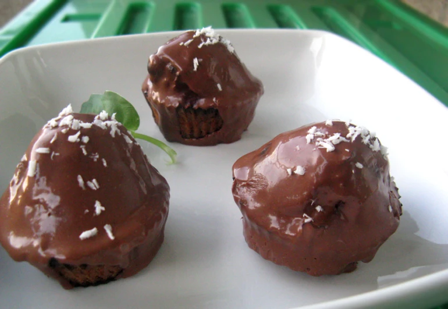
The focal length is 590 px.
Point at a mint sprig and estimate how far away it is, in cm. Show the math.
Pixel: (123, 116)
Edge pixels: (91, 95), (176, 154)
Apparent span = √((176 − 91)² + (154 − 95)²) = 103 px
Real span ≈ 4.1 cm
Depth = focal length × real span / apparent span = 590 × 4.1 / 103 = 23.5 cm
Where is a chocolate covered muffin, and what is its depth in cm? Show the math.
Pixel: (317, 198)
Edge pixels: (235, 202), (397, 194)
Apparent span = √((397 − 235)² + (202 − 194)²) = 162 px
Real span ≈ 5.0 cm
Depth = focal length × real span / apparent span = 590 × 5.0 / 162 = 18.2 cm
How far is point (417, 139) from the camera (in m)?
0.220
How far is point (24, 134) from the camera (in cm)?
22.8
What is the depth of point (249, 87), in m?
0.247
